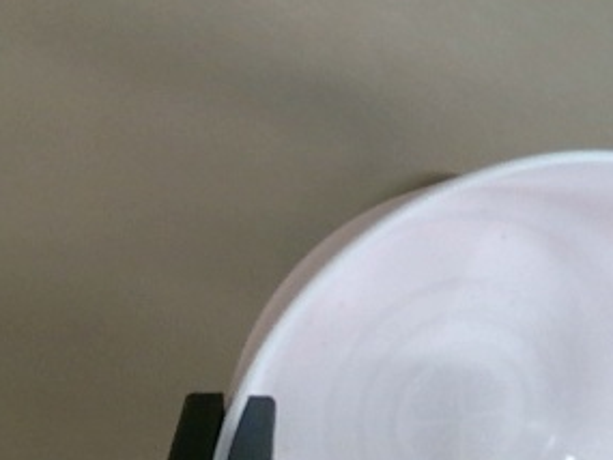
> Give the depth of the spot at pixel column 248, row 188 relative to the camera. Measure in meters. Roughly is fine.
Close to 0.45 meters.
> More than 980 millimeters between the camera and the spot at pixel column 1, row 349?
No
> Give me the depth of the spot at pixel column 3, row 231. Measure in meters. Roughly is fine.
The spot at pixel column 3, row 231 sits about 0.40 meters away.
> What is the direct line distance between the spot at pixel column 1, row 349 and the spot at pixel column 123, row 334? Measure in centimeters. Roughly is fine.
Straight line: 6 centimeters.
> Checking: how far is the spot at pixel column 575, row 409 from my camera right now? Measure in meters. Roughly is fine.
It's roughly 0.18 meters from the lens.
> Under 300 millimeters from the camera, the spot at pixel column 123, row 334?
No
